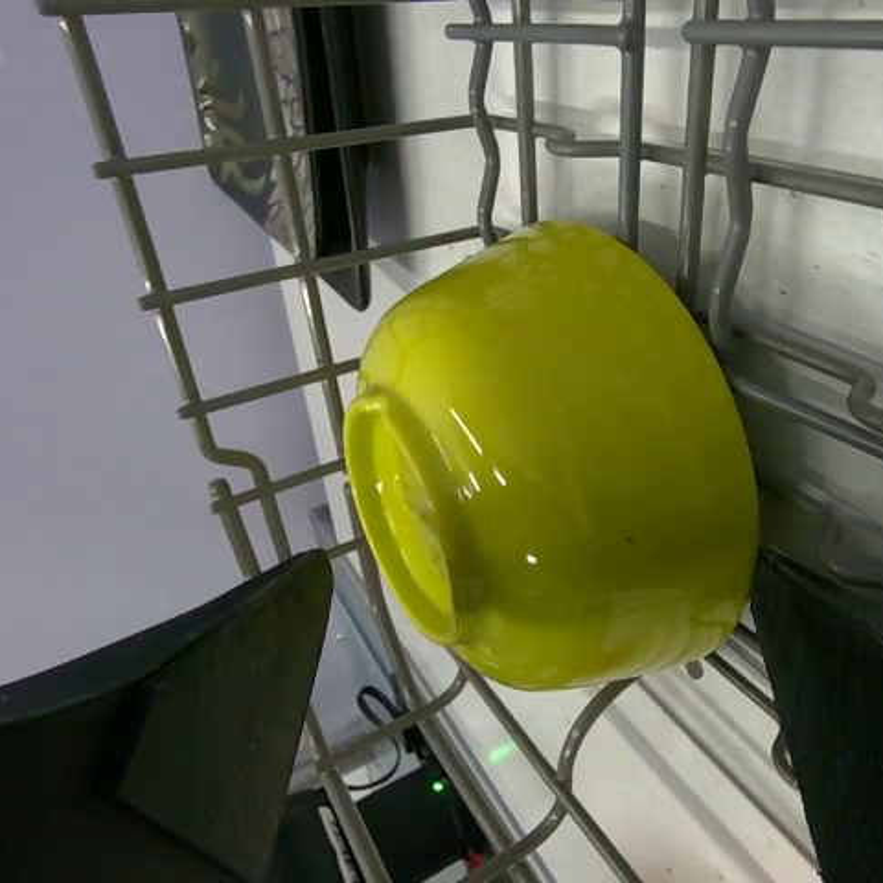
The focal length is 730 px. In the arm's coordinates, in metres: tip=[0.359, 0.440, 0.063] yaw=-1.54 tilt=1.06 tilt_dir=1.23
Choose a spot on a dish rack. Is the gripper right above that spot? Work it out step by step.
Dish rack: pixel (869, 427)
Spot straight below the gripper: (535, 540)
Offset right in the image ≈ 0.039 m
Offset up in the image ≈ 0.033 m
Image right, in the arm's axes = (cos(yaw), sin(yaw)) = (cos(-1.54), sin(-1.54)) = (0.031, -1.000)
Image up, in the arm's axes = (-sin(yaw), cos(yaw)) = (1.000, 0.031)
Move = offset right · image right + offset up · image up = 0.039 · (0.031, -1.000) + 0.033 · (1.000, 0.031) = (0.034, -0.038) m
Target = tip + move = (0.359, 0.440) + (0.034, -0.038) = (0.393, 0.402) m
Distance to move = √(0.034² + (-0.038)²) = 0.051 m
Lined up (within 0.02 m)? 0.051 ≥ 0.02, so no
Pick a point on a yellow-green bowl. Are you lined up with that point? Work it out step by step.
Yellow-green bowl: pixel (550, 470)
Spot straight below the gripper: (535, 540)
Offset right in the image ≈ 0.014 m
Offset up in the image ≈ 0.027 m
Image right, in the arm's axes = (cos(yaw), sin(yaw)) = (cos(-1.54), sin(-1.54)) = (0.031, -1.000)
Image up, in the arm's axes = (-sin(yaw), cos(yaw)) = (1.000, 0.031)
Move = offset right · image right + offset up · image up = 0.014 · (0.031, -1.000) + 0.027 · (1.000, 0.031) = (0.027, -0.013) m
Target = tip + move = (0.359, 0.440) + (0.027, -0.013) = (0.386, 0.427) m
Distance to move = √(0.027² + (-0.013)²) = 0.030 m
Lined up (within 0.02 m)? 0.030 ≥ 0.02, so no
